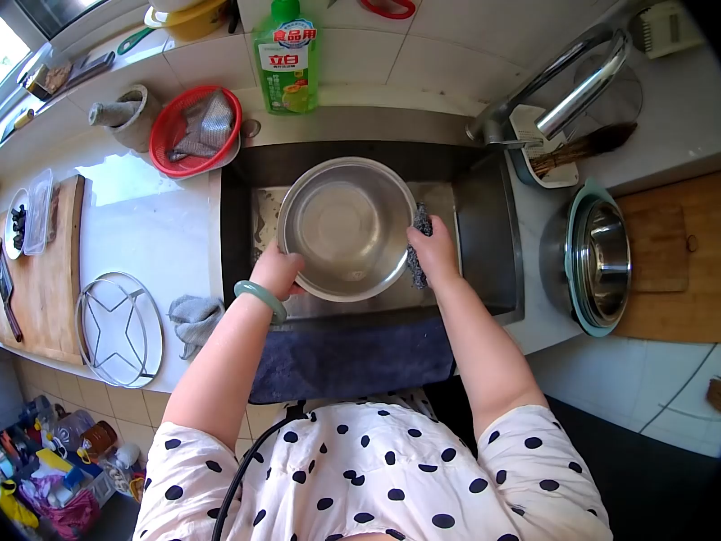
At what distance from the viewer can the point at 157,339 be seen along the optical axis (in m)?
0.369

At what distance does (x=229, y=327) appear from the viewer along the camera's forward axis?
278mm

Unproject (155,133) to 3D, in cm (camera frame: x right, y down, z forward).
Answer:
(-34.6, -23.2, 33.2)

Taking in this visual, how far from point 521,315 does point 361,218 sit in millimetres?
379

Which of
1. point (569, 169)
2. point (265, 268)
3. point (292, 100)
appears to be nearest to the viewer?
point (265, 268)

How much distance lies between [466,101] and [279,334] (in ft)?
1.972

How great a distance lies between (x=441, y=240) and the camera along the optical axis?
0.385 metres

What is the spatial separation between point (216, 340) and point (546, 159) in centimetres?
64.4

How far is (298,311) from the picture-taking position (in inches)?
35.50

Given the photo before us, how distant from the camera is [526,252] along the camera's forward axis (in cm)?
50.4

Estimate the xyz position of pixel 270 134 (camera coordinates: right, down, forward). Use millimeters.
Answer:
(-212, -325, 581)

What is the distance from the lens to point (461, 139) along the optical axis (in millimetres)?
503

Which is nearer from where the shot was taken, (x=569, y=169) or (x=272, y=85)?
(x=272, y=85)

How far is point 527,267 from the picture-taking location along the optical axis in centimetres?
50.2

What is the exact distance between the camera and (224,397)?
9.55 inches

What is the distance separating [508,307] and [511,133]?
364mm

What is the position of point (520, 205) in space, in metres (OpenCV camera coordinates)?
(0.343, -0.135, 0.510)

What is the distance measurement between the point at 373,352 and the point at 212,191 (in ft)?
1.227

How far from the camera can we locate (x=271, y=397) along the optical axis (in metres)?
0.408

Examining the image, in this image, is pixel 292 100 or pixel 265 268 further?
pixel 292 100

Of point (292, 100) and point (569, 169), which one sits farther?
point (569, 169)

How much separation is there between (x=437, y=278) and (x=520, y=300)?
10.50 inches

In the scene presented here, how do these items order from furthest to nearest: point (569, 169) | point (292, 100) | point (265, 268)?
1. point (569, 169)
2. point (292, 100)
3. point (265, 268)
